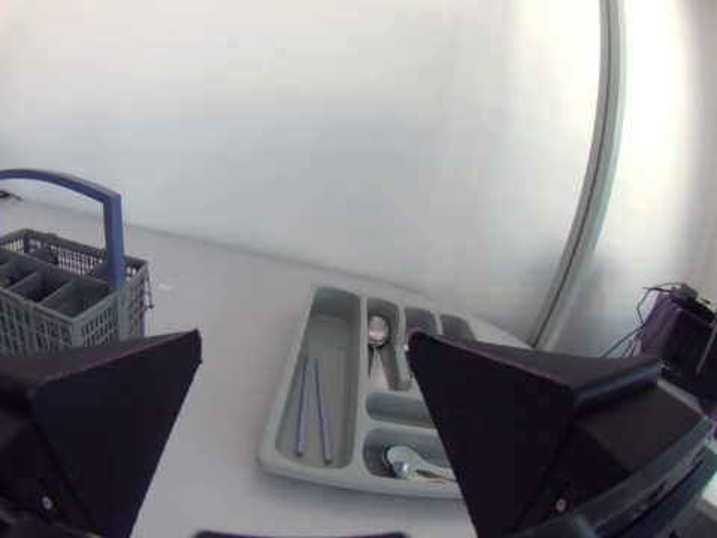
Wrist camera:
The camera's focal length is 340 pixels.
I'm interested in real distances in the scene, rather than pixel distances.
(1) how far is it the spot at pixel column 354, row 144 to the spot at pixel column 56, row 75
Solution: The distance is about 89.6 centimetres.
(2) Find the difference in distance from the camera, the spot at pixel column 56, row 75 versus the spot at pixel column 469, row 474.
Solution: Depth difference is 47.5 centimetres.
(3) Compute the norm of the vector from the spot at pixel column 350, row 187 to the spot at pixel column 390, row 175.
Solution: ~9.8 centimetres
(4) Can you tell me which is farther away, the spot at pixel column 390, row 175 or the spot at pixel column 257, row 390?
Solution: The spot at pixel column 390, row 175, I'd say.
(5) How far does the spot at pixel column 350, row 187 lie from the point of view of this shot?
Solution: That's 76.7 centimetres.
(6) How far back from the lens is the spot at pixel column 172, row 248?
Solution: The depth is 67.3 centimetres.
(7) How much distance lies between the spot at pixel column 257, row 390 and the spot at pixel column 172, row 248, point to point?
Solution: It's about 46.6 centimetres.
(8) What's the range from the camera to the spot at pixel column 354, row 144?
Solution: It's roughly 73.4 centimetres from the lens.
